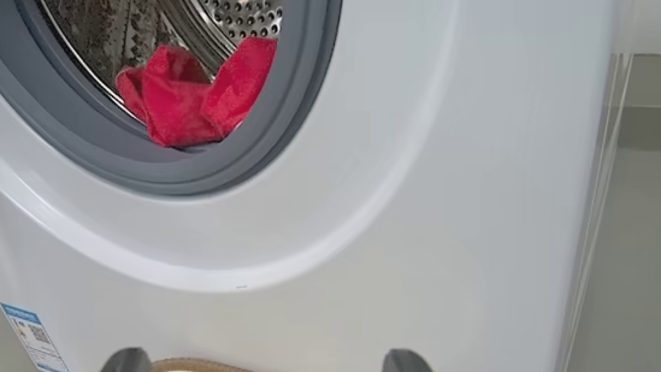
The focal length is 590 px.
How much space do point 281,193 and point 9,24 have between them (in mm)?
272

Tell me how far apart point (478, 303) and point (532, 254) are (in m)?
0.048

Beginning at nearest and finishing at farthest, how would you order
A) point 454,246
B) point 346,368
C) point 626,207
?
point 454,246
point 346,368
point 626,207

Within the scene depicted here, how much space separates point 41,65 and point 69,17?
0.070 meters

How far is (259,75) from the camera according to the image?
1.438ft

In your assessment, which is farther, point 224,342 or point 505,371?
point 224,342

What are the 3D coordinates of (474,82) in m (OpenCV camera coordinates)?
(0.066, -0.047, 0.295)

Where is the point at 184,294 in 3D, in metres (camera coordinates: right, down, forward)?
(-0.119, 0.089, 0.468)

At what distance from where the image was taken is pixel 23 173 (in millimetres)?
504

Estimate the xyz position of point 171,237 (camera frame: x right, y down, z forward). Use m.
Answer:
(-0.129, 0.042, 0.469)

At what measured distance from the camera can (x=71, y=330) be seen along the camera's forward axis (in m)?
0.588

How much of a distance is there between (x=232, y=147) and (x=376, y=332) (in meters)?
0.158

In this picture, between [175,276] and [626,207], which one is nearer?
[175,276]

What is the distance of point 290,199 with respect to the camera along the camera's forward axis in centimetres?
39.8

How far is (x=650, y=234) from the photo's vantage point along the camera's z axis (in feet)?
2.641

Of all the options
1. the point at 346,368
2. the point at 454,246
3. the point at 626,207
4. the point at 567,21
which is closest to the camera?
the point at 567,21

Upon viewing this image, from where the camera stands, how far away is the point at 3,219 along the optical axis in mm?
526

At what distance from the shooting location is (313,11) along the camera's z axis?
1.073 ft

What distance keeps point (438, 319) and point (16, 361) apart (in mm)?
596

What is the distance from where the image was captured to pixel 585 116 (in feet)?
0.930

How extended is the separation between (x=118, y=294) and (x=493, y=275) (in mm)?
331

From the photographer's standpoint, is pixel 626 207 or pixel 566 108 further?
pixel 626 207

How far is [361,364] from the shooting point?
1.394 ft
